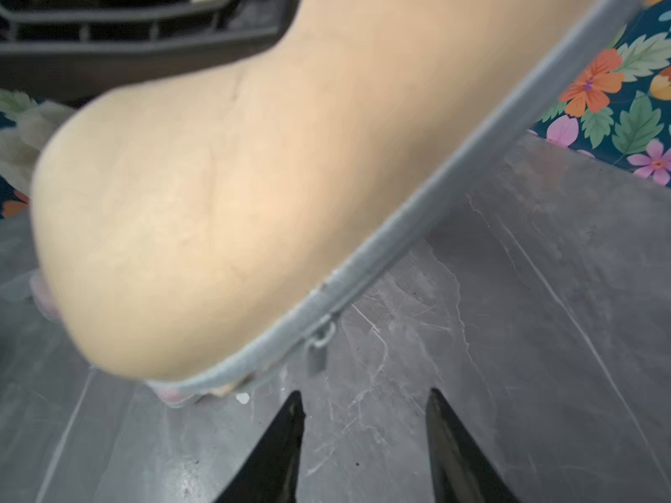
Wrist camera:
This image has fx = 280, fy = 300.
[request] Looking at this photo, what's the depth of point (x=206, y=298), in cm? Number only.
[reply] 6.4
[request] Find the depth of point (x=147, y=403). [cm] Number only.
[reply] 29.1
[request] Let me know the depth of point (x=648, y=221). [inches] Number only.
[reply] 12.2
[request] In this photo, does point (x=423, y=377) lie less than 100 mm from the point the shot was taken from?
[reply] no
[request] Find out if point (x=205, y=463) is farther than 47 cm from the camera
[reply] no
